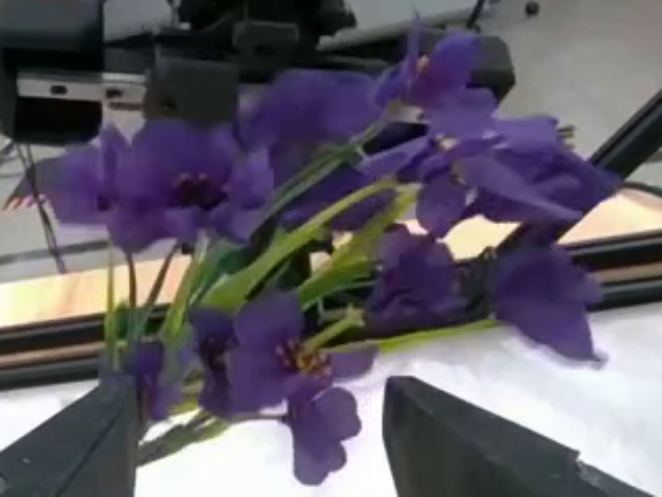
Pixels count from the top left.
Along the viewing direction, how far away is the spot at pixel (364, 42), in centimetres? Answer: 105.0 cm.
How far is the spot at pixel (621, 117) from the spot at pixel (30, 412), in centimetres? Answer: 282.3 cm.
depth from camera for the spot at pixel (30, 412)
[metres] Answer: 0.521 m.
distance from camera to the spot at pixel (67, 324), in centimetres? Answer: 59.5 cm.
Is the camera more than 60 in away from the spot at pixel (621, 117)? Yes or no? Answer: Yes.
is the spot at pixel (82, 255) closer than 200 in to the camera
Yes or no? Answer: Yes.
